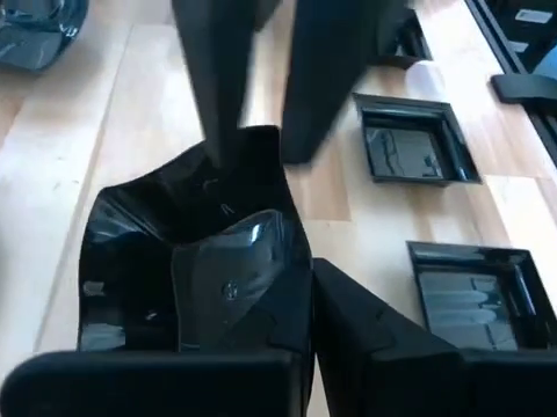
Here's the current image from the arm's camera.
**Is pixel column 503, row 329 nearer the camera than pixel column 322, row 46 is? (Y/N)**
N

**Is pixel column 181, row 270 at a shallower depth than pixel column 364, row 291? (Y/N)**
N

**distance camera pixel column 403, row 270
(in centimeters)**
18.1 cm

